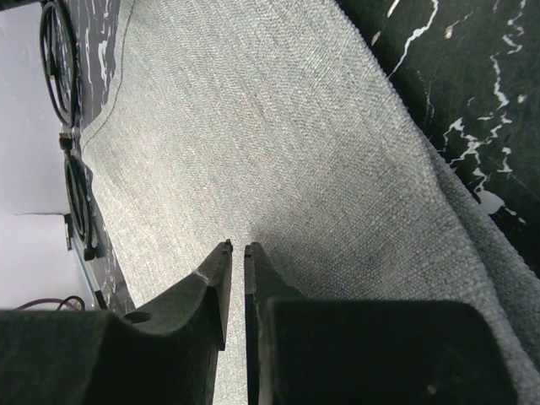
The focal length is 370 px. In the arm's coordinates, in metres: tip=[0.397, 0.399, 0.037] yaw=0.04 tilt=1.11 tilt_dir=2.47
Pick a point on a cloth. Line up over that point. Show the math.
Cloth: at (255, 143)
Going straight down, the gripper lands at: (259, 243)
Gap right in the picture ~ 0.003 m
Gap up in the picture ~ 0.043 m
Picture right, in the arm's axes = (cos(yaw), sin(yaw)) = (cos(0.04), sin(0.04)) = (0.999, 0.040)
Picture up, in the arm's axes = (-sin(yaw), cos(yaw)) = (-0.040, 0.999)
Move = gap right * picture right + gap up * picture up = 0.003 * (0.999, 0.040) + 0.043 * (-0.040, 0.999) = (0.001, 0.043) m
New position = tip + move = (0.397, 0.399) + (0.001, 0.043) = (0.398, 0.442) m
Length of the move = sqrt(0.001**2 + 0.043**2) = 0.043 m
Lined up to begin with (within 0.02 m)? 0.043 >= 0.02, so no
